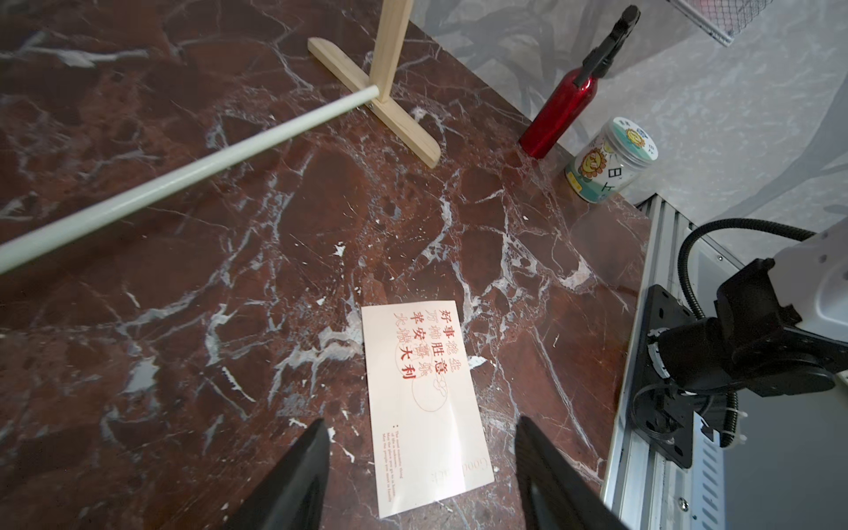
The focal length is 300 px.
The red spray bottle at (575,91) is at a depth of 15.1 in.
The gripper's vertical error to the red spray bottle at (575,91), expressed in its own frame, is 4.0 in up.
To line up with the red spray bottle at (575,91), the gripper must shift right.
